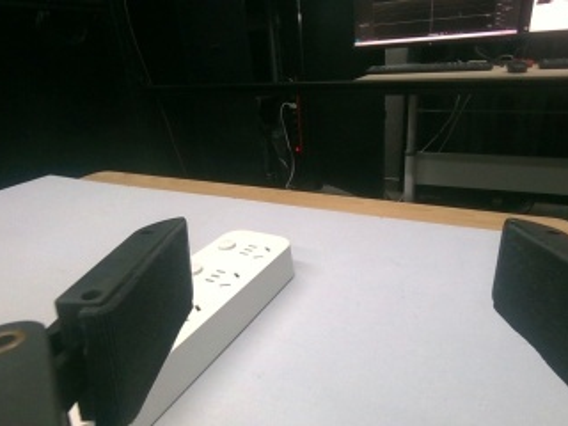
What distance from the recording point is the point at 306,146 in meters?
2.327

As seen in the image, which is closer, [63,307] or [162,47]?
[63,307]

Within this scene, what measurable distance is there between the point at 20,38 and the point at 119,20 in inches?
12.96

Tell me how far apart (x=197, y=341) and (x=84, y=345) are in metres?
0.184

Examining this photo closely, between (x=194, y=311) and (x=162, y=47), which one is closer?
(x=194, y=311)

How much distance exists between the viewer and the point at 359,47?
1606 mm

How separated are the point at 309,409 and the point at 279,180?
75.15 inches

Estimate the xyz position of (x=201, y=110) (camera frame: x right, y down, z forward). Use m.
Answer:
(-0.374, -0.466, 1.775)

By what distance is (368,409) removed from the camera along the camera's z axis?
0.209m

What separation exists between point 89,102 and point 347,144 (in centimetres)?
124.3

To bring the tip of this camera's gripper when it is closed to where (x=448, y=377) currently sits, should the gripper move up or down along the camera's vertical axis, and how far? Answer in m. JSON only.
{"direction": "down", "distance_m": 0.089}

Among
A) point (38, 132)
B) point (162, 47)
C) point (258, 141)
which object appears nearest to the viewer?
point (38, 132)

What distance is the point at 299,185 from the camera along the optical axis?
2271mm

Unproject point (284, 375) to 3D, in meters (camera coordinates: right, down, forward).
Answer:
(0.001, 0.100, 0.236)

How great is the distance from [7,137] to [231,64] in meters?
0.867

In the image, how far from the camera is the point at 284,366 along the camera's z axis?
0.243 meters

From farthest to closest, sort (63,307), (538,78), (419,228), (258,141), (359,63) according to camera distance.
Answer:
1. (359,63)
2. (258,141)
3. (538,78)
4. (419,228)
5. (63,307)

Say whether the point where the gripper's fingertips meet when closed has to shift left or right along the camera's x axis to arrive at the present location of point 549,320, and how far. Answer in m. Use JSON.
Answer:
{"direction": "right", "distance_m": 0.041}

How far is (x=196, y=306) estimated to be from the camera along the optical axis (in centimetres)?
25.6

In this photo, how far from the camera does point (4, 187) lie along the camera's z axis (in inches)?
50.72

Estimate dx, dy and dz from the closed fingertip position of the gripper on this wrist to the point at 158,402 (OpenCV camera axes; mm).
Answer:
(-82, 96, 102)

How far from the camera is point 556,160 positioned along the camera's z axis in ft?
4.833

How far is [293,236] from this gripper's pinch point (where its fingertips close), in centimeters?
29.9

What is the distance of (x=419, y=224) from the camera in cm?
41.4

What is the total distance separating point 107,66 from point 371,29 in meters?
1.058

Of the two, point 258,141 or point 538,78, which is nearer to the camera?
point 538,78

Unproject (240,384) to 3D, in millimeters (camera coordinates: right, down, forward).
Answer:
(-26, 103, 232)
